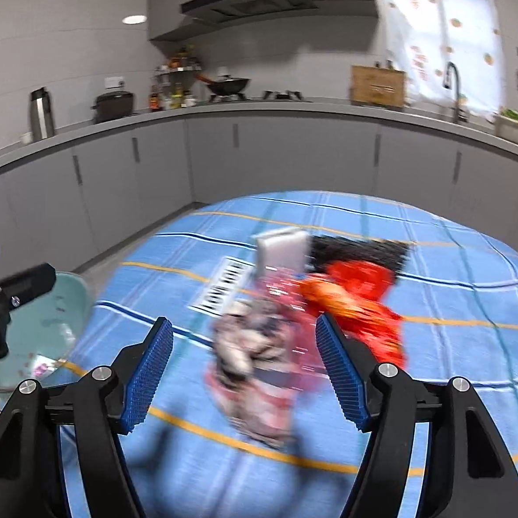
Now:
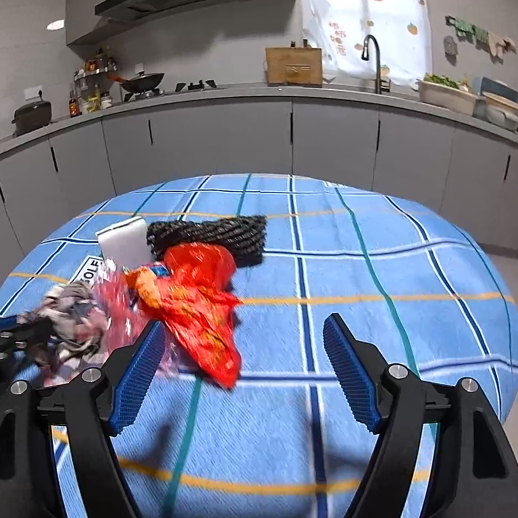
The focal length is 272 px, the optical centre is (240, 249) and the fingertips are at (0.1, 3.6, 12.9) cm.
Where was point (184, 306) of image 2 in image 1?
[377, 318]
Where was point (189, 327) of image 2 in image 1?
[378, 336]
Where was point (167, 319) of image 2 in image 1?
[354, 328]
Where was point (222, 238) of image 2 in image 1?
[377, 259]
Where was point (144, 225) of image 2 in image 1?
[307, 237]
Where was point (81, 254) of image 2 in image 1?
[215, 253]
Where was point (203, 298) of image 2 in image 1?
[384, 312]
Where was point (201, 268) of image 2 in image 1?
[373, 285]
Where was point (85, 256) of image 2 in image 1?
[221, 256]
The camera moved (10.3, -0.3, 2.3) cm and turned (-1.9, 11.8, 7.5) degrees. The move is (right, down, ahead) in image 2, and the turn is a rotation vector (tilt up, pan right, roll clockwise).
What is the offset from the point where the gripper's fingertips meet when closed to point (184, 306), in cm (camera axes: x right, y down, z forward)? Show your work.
Same point in image 1: (377, 318)
Lens distortion: too large to triangulate
Depth by eye: about 17.2 cm
Right of the camera: about -3.7 cm
Down from the camera: about 3.7 cm
Offset = (right, down, depth) - fingertips = (-3.7, 3.7, 17.2) - (0.1, 3.6, 12.9) = (-3.8, 0.1, 4.3) cm
Between the fingers? no
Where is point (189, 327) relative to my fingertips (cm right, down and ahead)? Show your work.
Same point in image 1: (378, 336)
Lens distortion: too large to triangulate
Depth by eye: about 16.6 cm
Right of the camera: about -3.3 cm
Down from the camera: about 5.0 cm
Offset = (right, down, depth) - fingertips = (-3.3, 5.0, 16.6) - (0.1, 3.6, 12.9) = (-3.4, 1.4, 3.7) cm
Between the fingers? no
